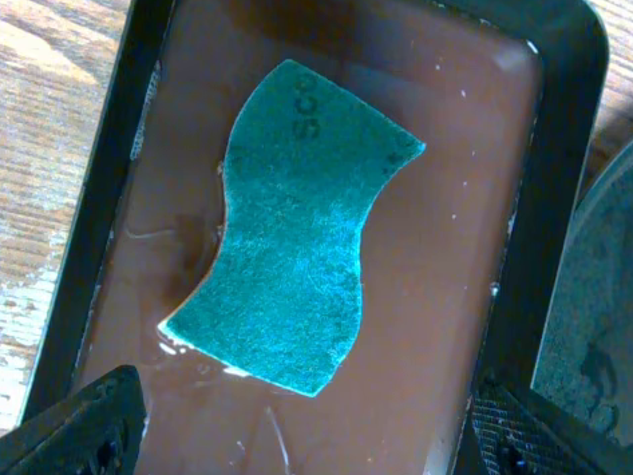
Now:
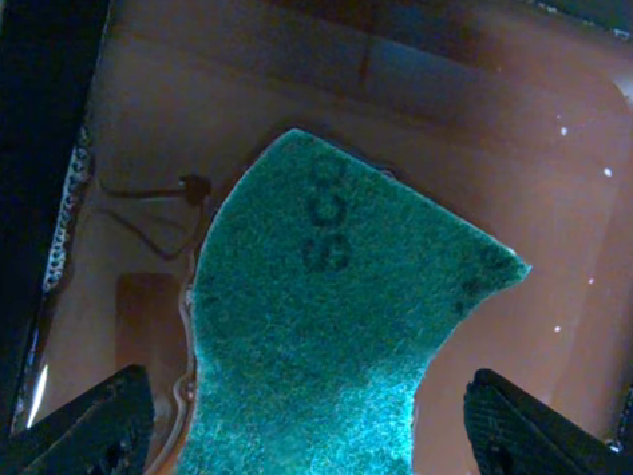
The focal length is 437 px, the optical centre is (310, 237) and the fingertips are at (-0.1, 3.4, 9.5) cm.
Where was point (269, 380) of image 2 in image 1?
[272, 205]
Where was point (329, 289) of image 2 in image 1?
[307, 149]
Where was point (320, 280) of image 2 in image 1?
[302, 144]
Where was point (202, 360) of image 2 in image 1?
[230, 200]
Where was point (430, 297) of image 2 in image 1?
[367, 161]
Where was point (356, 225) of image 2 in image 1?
[322, 114]
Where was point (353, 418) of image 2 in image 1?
[322, 237]
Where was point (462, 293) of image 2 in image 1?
[387, 162]
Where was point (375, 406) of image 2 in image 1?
[336, 233]
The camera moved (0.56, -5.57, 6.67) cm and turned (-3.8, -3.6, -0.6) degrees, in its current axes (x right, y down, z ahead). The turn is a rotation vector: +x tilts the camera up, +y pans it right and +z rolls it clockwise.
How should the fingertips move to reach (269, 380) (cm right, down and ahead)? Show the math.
Same point in image 1: (272, 205)
Lens distortion: small
With the camera's turn undone = (272, 205) rotated by (3.8, 3.6, 0.6) degrees = (300, 176)
Disparity in y = 176 - 380 = -204 px
Pixels from centre = 176 - 237 = -61 px
Depth = (focal length × move down - pixels from centre × move ahead) / disparity = (437 × (-5.57) - (-61) × 6.67) / (-204) = (-2434.09 - (-406.87)) / (-204) = -2027.22 / (-204) = 9.9 cm
Right of the camera = (x - centre x) × depth / focal length = (269 - 310) × 9.9 / 437 = -0.9 cm
Down from the camera = (y - centre y) × depth / focal length = (380 - 237) × 9.9 / 437 = 3.2 cm
Offset = (right, down, depth) - fingertips = (-0.9, 3.2, 9.9) - (-0.1, 3.4, 9.5) = (-0.8, -0.2, 0.4) cm
Between the fingers? yes
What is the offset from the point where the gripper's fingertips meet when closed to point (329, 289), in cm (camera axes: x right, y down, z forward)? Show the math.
Same point in image 1: (307, 149)
Lens distortion: small
With the camera's turn undone = (307, 149) rotated by (3.8, 3.6, 0.6) degrees = (336, 118)
Disparity in y = 118 - 289 = -171 px
Pixels from centre = 118 - 237 = -119 px
Depth = (focal length × move down - pixels from centre × move ahead) / disparity = (437 × (-5.57) - (-119) × 6.67) / (-171) = (-2434.09 - (-793.73)) / (-171) = -1640.36 / (-171) = 9.6 cm
Right of the camera = (x - centre x) × depth / focal length = (329 - 310) × 9.6 / 437 = 0.4 cm
Down from the camera = (y - centre y) × depth / focal length = (289 - 237) × 9.6 / 437 = 1.1 cm
Offset = (right, down, depth) - fingertips = (0.4, 1.1, 9.6) - (-0.1, 3.4, 9.5) = (0.5, -2.3, 0.1) cm
Between the fingers? no
